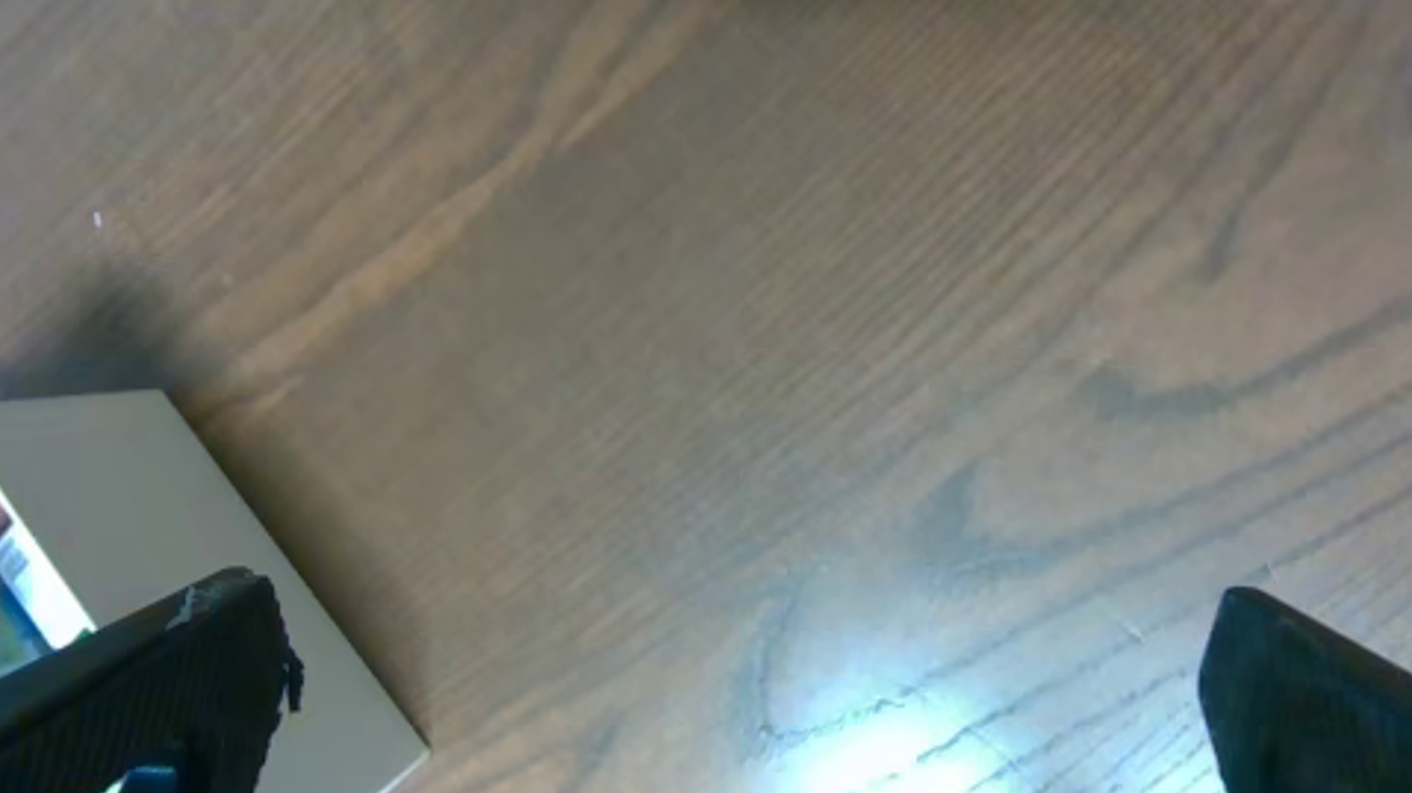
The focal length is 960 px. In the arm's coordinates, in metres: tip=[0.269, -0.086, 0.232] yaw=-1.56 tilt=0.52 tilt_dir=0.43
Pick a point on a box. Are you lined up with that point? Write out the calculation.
Box: at (75, 487)
Going straight down, the gripper lands at: (892, 440)
Gap right in the image: about -0.274 m
Gap up in the image: about -0.019 m
Image right, in the arm's axes = (cos(yaw), sin(yaw)) = (cos(-1.56), sin(-1.56)) = (0.011, -1.000)
Image up, in the arm's axes = (-sin(yaw), cos(yaw)) = (1.000, 0.011)
Move = gap right * image right + gap up * image up = -0.274 * (0.011, -1.000) + (-0.019) * (1.000, 0.011) = (-0.022, 0.274) m
Goal = tip + move = (0.269, -0.086) + (-0.022, 0.274) = (0.247, 0.188) m
Length of the move = sqrt((-0.022)^2 + 0.274^2) = 0.275 m
Lined up (within 0.02 m)? 0.275 >= 0.02, so no
